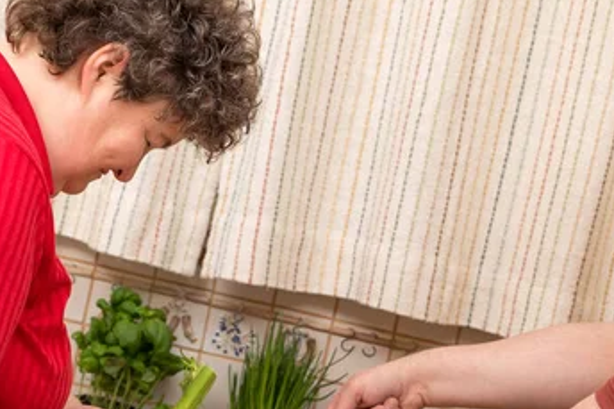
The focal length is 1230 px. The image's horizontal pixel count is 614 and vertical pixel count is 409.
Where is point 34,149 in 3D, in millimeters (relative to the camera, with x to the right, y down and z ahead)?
(-241, -49, 1087)

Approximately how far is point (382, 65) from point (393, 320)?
45cm

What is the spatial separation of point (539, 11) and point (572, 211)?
34 cm

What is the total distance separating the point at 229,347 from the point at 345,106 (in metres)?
0.47

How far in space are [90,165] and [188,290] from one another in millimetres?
958

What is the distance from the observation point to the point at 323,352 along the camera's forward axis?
216 centimetres

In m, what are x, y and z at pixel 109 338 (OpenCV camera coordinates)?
(-0.32, 0.22, 1.97)

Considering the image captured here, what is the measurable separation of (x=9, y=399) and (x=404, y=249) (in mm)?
984

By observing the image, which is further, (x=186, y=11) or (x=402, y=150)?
(x=402, y=150)

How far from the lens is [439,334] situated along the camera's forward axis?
216 cm

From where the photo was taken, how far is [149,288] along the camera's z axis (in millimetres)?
2189

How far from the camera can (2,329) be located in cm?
104

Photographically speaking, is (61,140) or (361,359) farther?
(361,359)

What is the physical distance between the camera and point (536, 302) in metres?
2.05

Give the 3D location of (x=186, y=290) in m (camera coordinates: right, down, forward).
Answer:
(-0.21, 0.15, 2.18)

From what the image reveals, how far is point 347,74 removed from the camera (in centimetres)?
209

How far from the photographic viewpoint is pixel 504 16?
2.08m

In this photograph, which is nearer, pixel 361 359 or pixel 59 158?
pixel 59 158

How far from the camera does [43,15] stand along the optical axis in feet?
4.00

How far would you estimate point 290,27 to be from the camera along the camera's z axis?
204cm

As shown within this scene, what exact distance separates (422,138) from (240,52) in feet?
2.63
